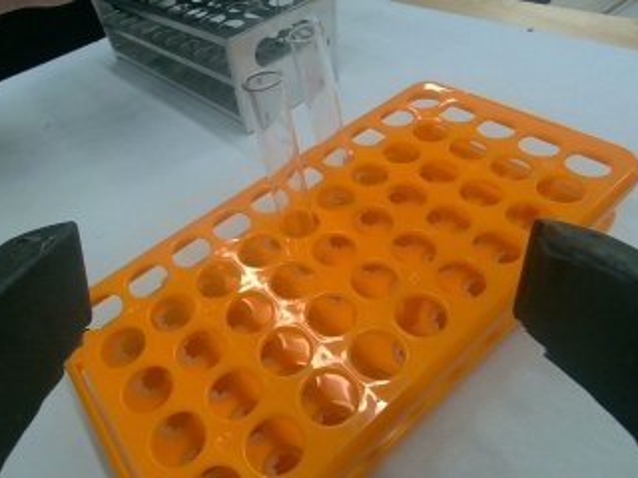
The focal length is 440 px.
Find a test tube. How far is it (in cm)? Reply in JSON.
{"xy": [264, 86], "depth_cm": 14.6}
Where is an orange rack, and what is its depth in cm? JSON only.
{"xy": [284, 343], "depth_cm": 15.9}
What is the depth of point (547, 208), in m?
0.18
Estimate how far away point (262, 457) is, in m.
0.14
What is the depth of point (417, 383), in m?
0.14
